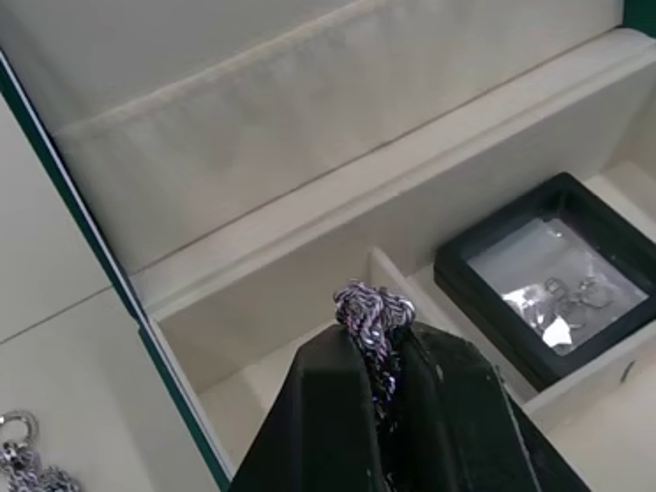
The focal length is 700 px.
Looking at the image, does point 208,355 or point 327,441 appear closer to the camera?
point 327,441

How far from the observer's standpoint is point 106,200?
0.208 meters

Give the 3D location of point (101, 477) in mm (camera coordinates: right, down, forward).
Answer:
(-85, 86, 254)

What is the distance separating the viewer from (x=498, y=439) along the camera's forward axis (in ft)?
0.226

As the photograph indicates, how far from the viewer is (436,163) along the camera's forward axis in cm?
25.5

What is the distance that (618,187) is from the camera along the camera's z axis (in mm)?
307

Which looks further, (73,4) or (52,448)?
(52,448)

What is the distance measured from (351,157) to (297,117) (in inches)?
1.10

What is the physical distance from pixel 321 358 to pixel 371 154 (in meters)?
0.174

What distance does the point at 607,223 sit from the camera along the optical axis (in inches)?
10.84

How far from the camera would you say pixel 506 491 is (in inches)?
2.50

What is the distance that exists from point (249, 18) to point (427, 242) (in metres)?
0.112

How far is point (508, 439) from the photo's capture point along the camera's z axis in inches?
2.72

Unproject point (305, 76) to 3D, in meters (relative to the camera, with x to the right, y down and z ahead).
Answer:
(-0.007, -0.054, 0.224)

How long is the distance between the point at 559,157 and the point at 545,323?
0.069 meters

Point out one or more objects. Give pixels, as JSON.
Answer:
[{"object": "chain", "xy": [374, 320]}]

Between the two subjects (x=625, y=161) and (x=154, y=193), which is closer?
(x=154, y=193)

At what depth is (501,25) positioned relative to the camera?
0.819 feet
